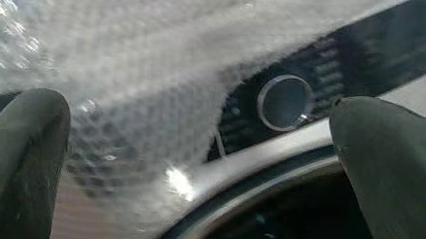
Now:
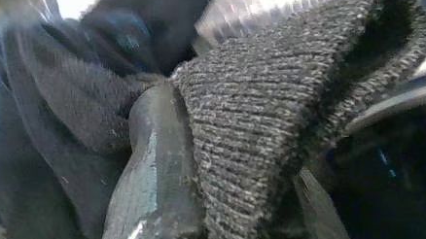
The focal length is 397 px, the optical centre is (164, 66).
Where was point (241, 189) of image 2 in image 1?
moved
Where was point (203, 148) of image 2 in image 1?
moved
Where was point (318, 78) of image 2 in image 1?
moved
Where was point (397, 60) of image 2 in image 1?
moved
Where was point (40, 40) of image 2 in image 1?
out of view
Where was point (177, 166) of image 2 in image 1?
moved
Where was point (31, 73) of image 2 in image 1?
out of view
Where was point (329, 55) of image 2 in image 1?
moved
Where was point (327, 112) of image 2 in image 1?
on the gripper
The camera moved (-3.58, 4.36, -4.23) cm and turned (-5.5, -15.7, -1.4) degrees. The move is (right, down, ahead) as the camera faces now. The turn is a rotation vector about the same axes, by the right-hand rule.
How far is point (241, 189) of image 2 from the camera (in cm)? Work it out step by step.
Same point in image 1: it moved, so can't triangulate
Estimated depth: about 5.5 cm
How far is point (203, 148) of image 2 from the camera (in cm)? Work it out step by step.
Same point in image 1: it moved, so can't triangulate
Estimated depth: about 6.1 cm
